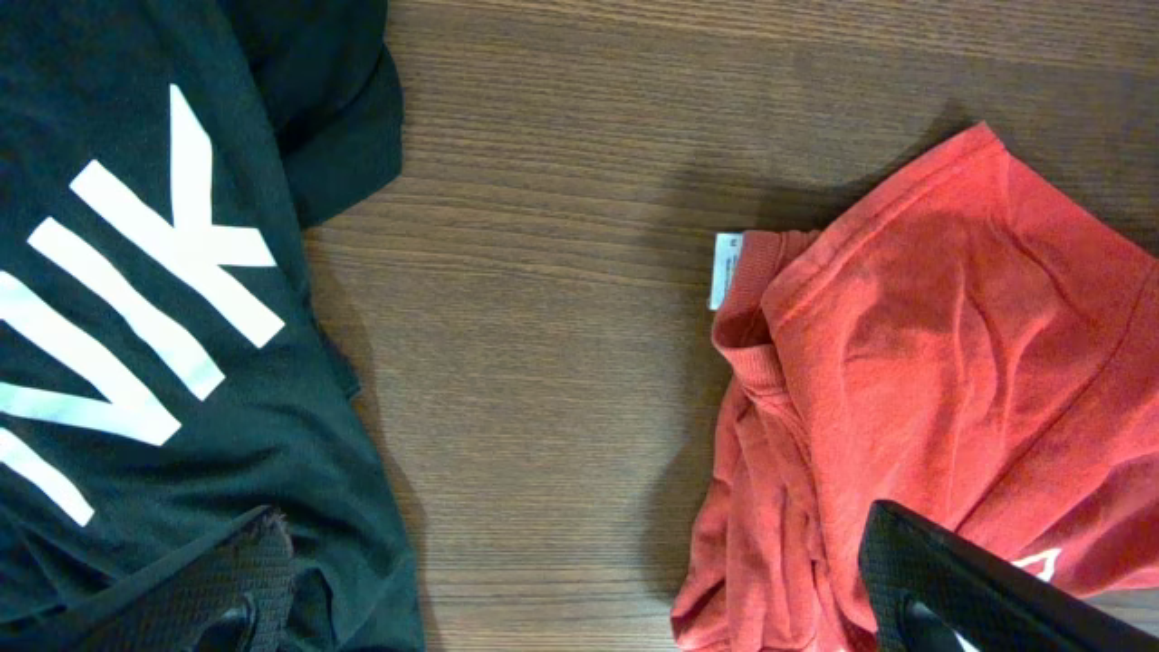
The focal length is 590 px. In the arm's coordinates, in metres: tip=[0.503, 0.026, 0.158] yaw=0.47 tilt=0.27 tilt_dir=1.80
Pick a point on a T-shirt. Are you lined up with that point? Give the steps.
T-shirt: pixel (203, 115)
Where the gripper would land: (554, 329)
Error right in the image ≈ -0.126 m
Error up in the image ≈ 0.084 m
Image right, in the arm's axes = (cos(yaw), sin(yaw)) = (cos(0.47), sin(0.47)) = (0.892, 0.453)
Image up, in the arm's axes = (-sin(yaw), cos(yaw)) = (-0.453, 0.892)
Move = error right · image right + error up · image up = -0.126 · (0.892, 0.453) + 0.084 · (-0.453, 0.892) = (-0.150, 0.018) m
New position = tip + move = (0.503, 0.026) + (-0.150, 0.018) = (0.353, 0.044) m
Distance to move = √((-0.150)² + 0.018²) = 0.151 m
Lined up (within 0.02 m)? 0.151 ≥ 0.02, so no
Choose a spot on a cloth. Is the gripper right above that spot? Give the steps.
Cloth: pixel (935, 334)
Where the gripper would land: (554, 329)
Error right in the image ≈ 0.157 m
Error up in the image ≈ 0.002 m
Image right, in the arm's axes = (cos(yaw), sin(yaw)) = (cos(0.47), sin(0.47)) = (0.892, 0.453)
Image up, in the arm's axes = (-sin(yaw), cos(yaw)) = (-0.453, 0.892)
Move = error right · image right + error up · image up = 0.157 · (0.892, 0.453) + 0.002 · (-0.453, 0.892) = (0.139, 0.073) m
New position = tip + move = (0.503, 0.026) + (0.139, 0.073) = (0.642, 0.099) m
Distance to move = √(0.139² + 0.073²) = 0.157 m
Lined up (within 0.02 m)? 0.157 ≥ 0.02, so no
